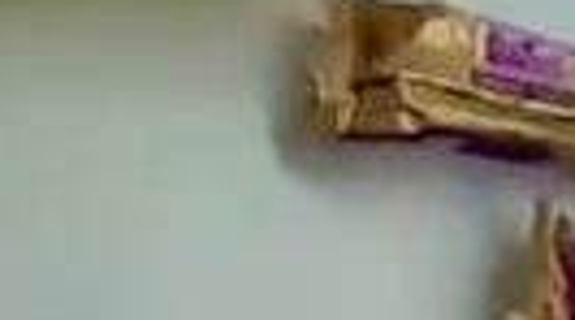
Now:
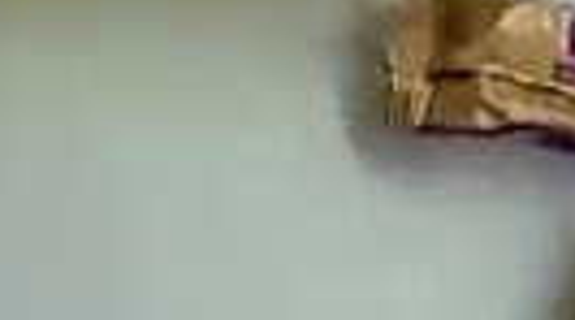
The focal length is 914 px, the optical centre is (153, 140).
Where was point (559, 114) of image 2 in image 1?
[480, 117]
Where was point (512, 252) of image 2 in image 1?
[440, 250]
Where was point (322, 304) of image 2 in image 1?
[257, 304]
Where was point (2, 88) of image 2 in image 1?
out of view
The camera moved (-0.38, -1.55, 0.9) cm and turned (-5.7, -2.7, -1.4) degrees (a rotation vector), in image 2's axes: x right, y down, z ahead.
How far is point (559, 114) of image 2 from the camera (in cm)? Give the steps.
Same point in image 1: (480, 117)
Lens distortion: too large to triangulate
Depth ≈ 16.7 cm
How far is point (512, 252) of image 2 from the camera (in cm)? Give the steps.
Same point in image 1: (440, 250)
Lens distortion: too large to triangulate
Depth ≈ 17.1 cm
